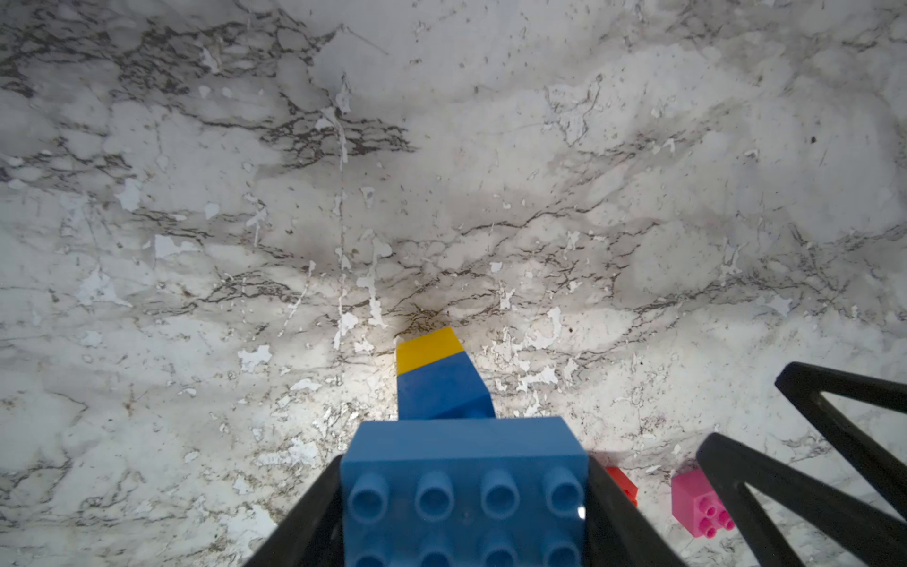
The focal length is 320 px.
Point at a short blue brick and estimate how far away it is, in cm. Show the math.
Position in the image: (440, 388)
Opposite edges: (397, 387), (484, 384)
Size in pixels = sqrt((484 - 397)^2 + (387 - 384)^2) = 87 px
Physical size: about 3.4 cm
Distance from the camera = focal length * physical size / size in pixels = 320 * 3.4 / 87 = 12.5 cm
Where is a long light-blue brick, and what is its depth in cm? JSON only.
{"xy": [464, 490], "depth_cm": 7.0}
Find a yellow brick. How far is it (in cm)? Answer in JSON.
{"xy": [427, 346], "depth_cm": 15.5}
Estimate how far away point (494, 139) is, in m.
0.17
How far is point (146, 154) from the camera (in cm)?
13.9
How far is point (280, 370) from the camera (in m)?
0.17
